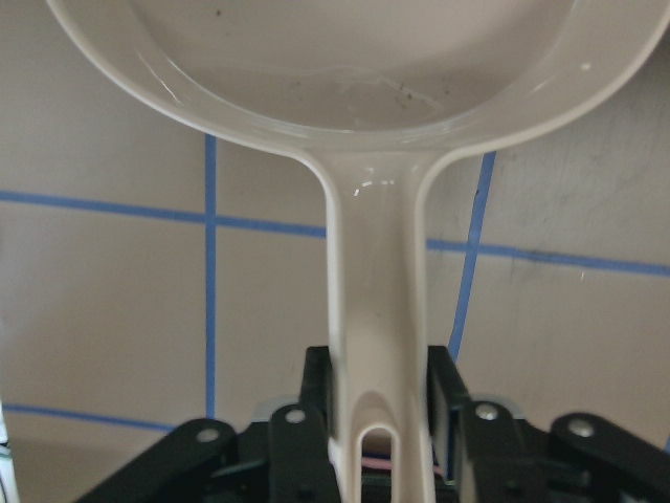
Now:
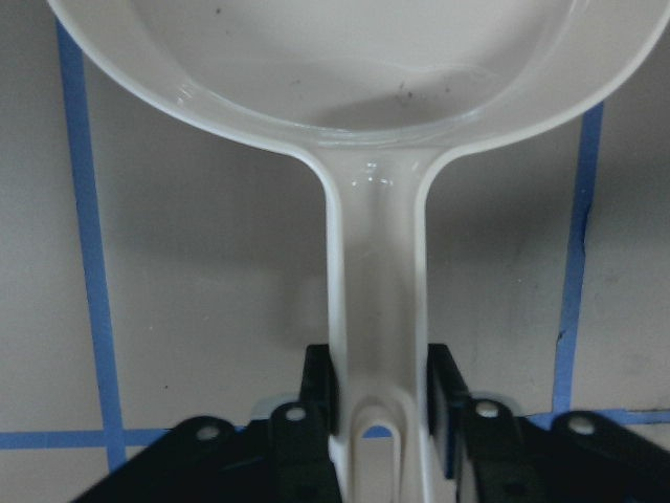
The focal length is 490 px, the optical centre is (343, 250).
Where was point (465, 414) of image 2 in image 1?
on the gripper
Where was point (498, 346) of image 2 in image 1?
[437, 195]
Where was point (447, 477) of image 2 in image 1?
on the gripper
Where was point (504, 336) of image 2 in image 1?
[440, 189]
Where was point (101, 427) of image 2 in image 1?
[203, 212]
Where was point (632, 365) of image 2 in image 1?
[521, 219]
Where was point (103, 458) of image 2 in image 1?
[202, 231]
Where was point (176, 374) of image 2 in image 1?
[247, 187]
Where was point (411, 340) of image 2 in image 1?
moved
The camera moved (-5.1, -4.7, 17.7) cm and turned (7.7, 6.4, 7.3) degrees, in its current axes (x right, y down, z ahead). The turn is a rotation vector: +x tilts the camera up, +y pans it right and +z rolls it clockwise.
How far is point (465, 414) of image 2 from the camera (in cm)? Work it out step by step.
Match in image 1: it moves with the camera, so can't triangulate
Estimated depth ≈ 11.1 cm
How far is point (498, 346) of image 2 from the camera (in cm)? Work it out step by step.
Match in image 1: (437, 195)
Lens distortion: small
Without the rotation = (437, 195) rotated by (-7.7, -6.4, -7.3) degrees = (377, 253)
Disparity in x = 377 - 498 = -121 px
Pixels from centre = 377 - 343 = 34 px
Depth = (focal length · move right - pixels from centre · move ahead) / disparity = (490 · (-5.1) - 34 · 17.7) / (-121) = (-2499 - 601.8) / (-121) = -3100.8 / (-121) = 25.6 cm
